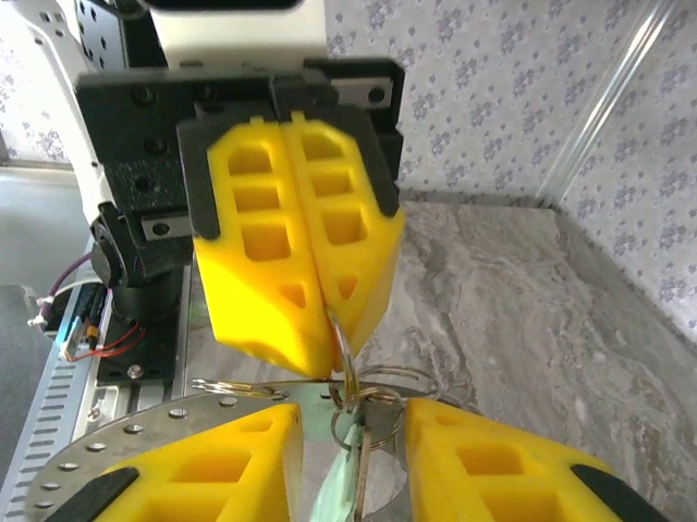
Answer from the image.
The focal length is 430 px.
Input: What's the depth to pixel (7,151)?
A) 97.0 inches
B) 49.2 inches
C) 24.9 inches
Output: C
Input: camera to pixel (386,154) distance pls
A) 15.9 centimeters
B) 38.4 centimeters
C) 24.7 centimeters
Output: A
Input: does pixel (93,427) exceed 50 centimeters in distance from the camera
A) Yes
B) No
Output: B
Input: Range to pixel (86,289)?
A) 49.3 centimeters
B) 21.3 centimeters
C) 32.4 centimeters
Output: A
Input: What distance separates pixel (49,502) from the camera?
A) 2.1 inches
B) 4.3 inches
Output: B
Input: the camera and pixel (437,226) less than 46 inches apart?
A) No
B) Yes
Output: B
